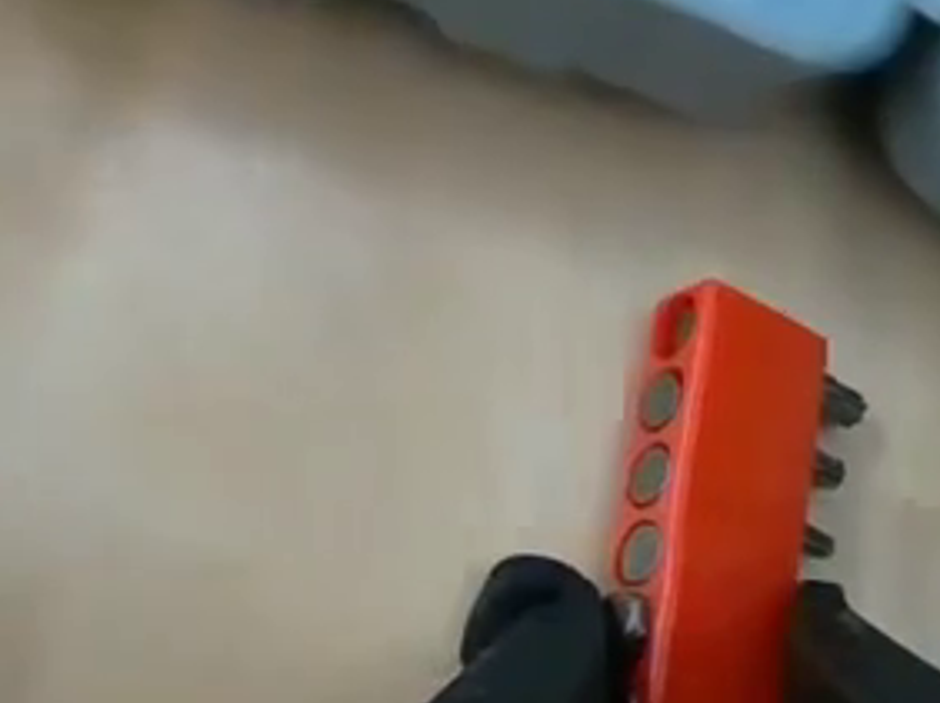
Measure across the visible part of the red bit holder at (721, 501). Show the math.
Real size ≈ 1.8 cm
Edge pixels: (619, 525), (801, 563)
Apparent size = sqrt((801 - 619)^2 + (563 - 525)^2) = 186 px
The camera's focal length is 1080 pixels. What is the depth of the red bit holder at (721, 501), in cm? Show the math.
Distance from the camera = focal length * real size / apparent size = 1080 * 1.8 / 186 = 10.5 cm
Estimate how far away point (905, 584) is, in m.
0.11
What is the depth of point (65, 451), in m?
0.08
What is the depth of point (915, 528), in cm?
11.4
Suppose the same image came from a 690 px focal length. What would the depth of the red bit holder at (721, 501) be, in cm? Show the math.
Distance from the camera = focal length * real size / apparent size = 690 * 1.8 / 186 = 6.7 cm
